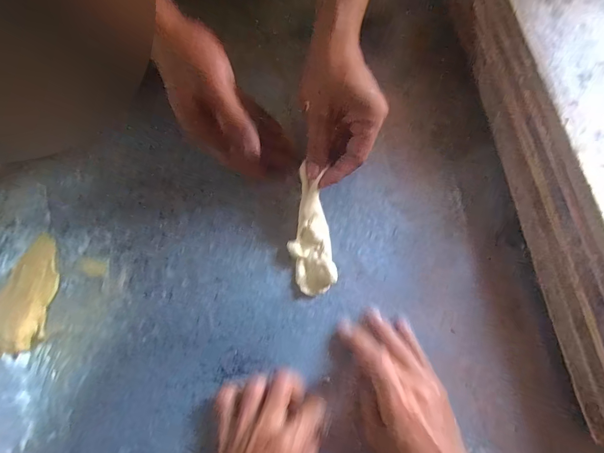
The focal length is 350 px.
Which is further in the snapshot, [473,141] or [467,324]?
[473,141]

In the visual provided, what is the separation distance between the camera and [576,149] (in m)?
0.29

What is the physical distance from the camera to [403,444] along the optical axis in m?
0.28

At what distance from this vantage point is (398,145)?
0.40 metres

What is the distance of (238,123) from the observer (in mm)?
326

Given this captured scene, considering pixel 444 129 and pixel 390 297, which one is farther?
pixel 444 129

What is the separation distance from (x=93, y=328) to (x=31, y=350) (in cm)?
6.6

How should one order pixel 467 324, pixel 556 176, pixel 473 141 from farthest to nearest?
1. pixel 473 141
2. pixel 467 324
3. pixel 556 176

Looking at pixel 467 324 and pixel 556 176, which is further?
pixel 467 324

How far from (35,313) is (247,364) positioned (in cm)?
22.3

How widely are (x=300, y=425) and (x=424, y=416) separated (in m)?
0.10

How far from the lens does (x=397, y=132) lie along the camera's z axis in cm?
40.6

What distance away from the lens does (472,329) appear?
0.34 m

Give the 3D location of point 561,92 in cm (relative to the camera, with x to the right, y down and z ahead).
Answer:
(23.2, -12.0, 30.6)

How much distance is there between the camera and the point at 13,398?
0.35 m

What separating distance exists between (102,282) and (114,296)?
0.02 meters

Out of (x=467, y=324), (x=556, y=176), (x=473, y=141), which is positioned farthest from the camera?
(x=473, y=141)

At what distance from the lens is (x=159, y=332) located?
0.36 m

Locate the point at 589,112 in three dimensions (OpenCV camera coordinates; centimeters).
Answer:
(25.2, -10.0, 29.9)

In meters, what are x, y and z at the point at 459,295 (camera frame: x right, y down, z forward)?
(0.160, 0.070, 0.351)

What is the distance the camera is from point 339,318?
0.35 m

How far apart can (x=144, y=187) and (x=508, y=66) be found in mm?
403
